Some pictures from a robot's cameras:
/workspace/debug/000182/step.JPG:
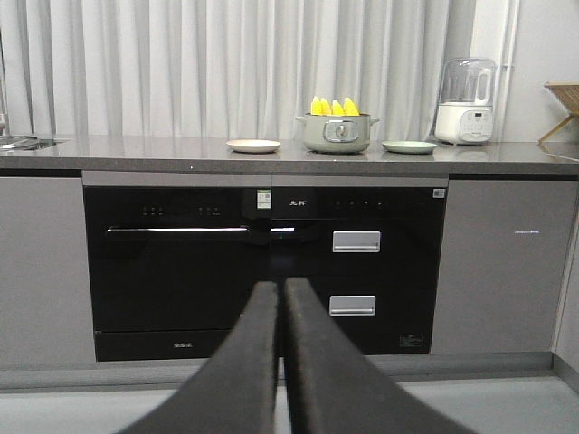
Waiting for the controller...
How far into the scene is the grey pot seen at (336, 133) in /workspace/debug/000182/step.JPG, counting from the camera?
1.60 m, roughly.
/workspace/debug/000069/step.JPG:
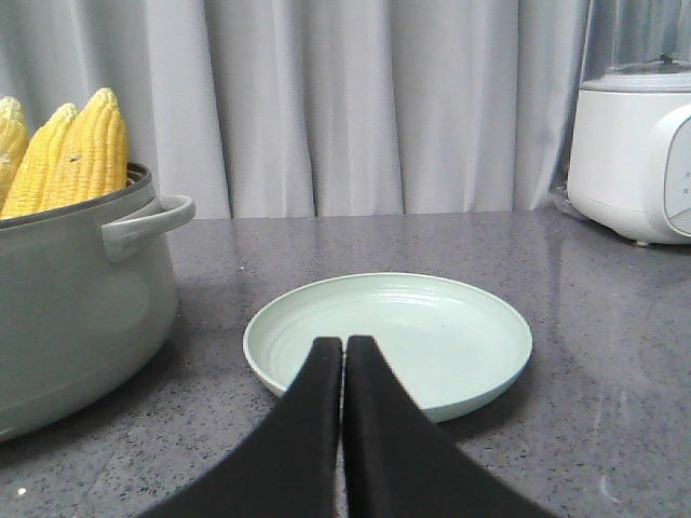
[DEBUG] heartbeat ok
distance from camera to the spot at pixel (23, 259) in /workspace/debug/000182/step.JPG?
About 1.41 m from the camera.
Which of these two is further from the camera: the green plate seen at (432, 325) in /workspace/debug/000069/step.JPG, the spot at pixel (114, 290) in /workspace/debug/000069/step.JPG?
The farther one is the green plate seen at (432, 325) in /workspace/debug/000069/step.JPG.
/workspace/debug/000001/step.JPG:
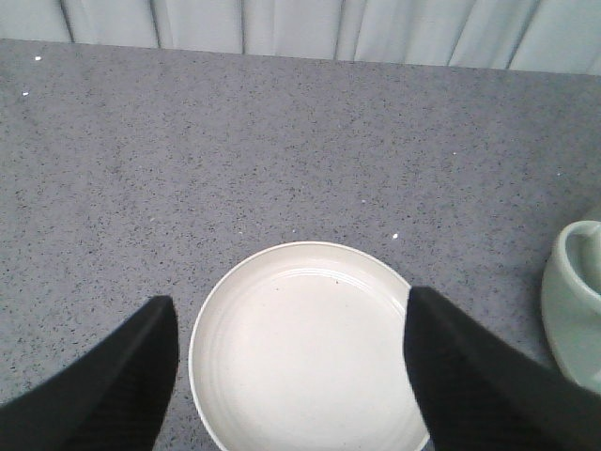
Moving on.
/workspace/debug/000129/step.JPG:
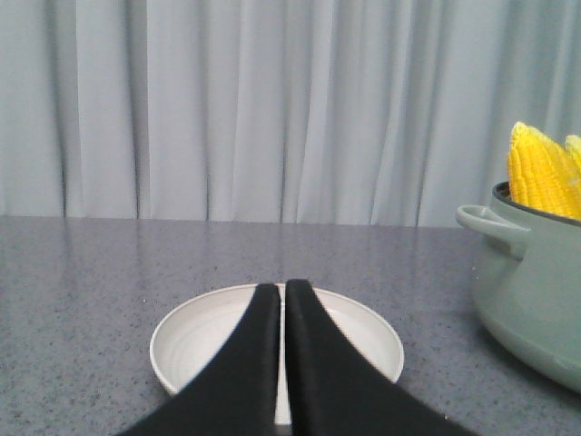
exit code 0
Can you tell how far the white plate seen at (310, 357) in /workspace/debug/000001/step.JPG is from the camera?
About 0.37 m.
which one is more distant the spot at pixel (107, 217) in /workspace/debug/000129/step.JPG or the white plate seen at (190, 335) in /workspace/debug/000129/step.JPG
The spot at pixel (107, 217) in /workspace/debug/000129/step.JPG is the more distant one.
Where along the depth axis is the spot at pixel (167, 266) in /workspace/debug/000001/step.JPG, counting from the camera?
It's 0.43 m away.
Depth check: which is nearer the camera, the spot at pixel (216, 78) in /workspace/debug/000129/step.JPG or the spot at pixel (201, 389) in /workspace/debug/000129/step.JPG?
The spot at pixel (201, 389) in /workspace/debug/000129/step.JPG is nearer the lens.
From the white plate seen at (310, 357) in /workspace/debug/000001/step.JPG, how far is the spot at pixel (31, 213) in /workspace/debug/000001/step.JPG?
Roughly 0.31 m in a straight line.
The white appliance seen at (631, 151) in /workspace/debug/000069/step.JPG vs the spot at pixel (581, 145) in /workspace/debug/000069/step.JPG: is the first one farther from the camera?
no
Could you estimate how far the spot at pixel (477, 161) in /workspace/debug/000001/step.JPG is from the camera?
It's 0.53 m away.
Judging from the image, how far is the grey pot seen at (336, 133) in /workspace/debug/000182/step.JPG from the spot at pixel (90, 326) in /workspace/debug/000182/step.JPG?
Estimated: 1.06 m.
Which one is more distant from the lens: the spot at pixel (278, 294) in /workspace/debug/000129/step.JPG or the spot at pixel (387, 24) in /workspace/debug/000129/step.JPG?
It's the spot at pixel (387, 24) in /workspace/debug/000129/step.JPG.
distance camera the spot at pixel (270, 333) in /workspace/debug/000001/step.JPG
It's roughly 0.39 m from the lens.
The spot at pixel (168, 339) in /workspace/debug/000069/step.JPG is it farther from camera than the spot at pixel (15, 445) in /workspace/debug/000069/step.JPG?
yes
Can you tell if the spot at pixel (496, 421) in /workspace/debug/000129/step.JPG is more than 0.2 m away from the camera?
yes
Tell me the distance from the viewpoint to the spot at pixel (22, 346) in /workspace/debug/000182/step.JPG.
About 1.49 m.
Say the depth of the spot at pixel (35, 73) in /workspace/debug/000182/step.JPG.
1.90 m, roughly.
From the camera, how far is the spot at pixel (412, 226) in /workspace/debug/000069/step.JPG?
Maybe 0.71 m.
